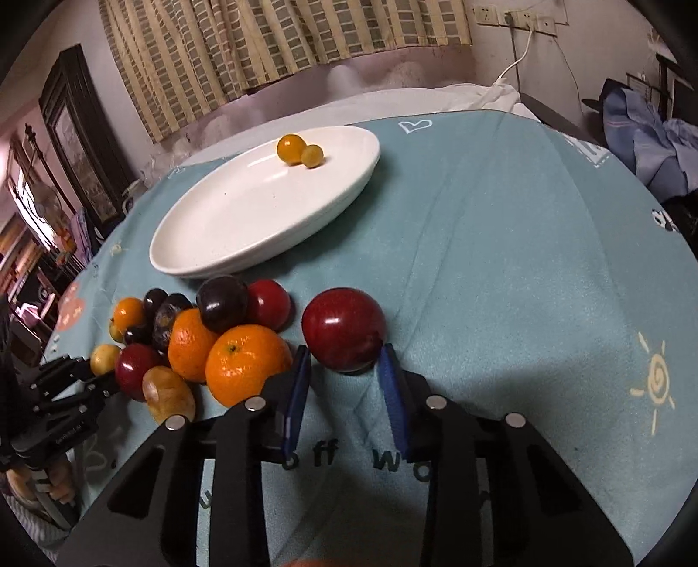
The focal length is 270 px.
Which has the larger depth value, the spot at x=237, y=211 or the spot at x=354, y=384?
The spot at x=237, y=211
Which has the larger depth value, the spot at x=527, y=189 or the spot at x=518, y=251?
The spot at x=527, y=189
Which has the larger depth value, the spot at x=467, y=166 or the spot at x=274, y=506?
The spot at x=467, y=166
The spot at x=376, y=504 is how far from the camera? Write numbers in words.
Eight centimetres
